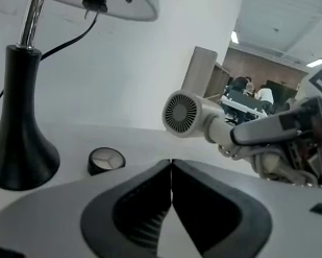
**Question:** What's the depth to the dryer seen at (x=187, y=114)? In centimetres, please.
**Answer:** About 22.5 cm

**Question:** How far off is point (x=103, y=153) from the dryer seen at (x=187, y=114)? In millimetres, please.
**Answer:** About 133 mm

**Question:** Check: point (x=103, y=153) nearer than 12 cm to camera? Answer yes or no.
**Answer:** No

